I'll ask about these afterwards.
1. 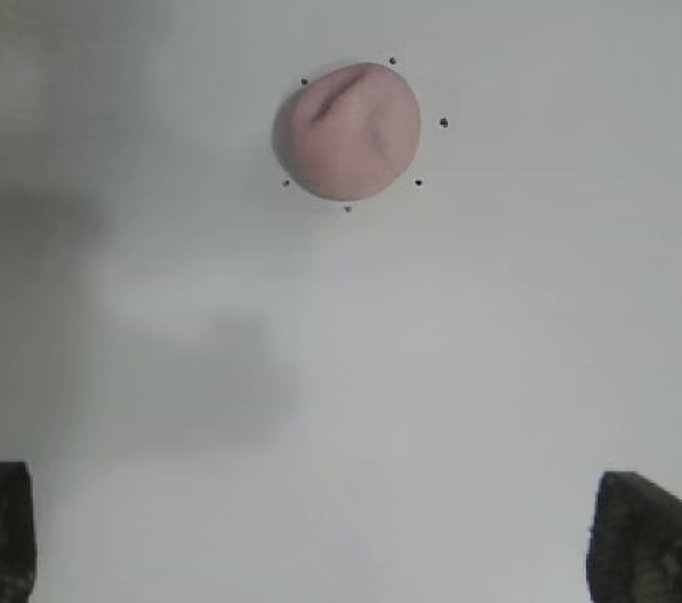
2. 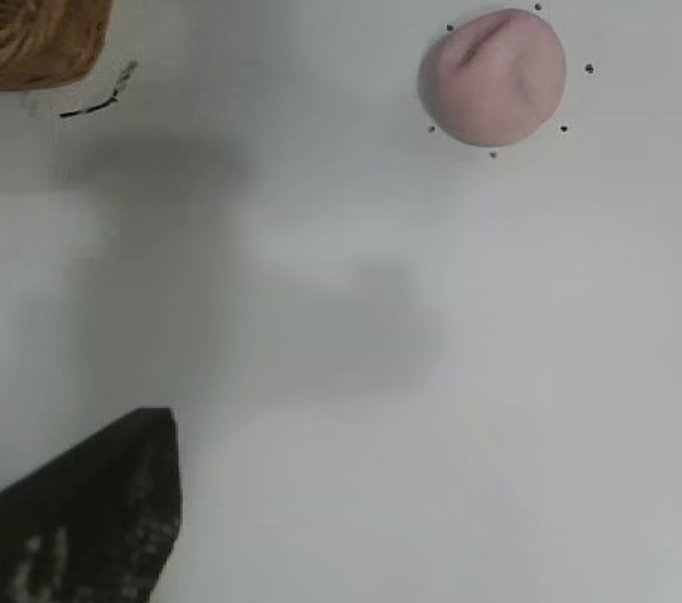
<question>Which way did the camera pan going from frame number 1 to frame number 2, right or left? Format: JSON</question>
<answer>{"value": "left"}</answer>
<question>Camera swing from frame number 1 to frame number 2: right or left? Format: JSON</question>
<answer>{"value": "left"}</answer>
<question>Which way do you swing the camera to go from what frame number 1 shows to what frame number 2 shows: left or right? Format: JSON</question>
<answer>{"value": "left"}</answer>
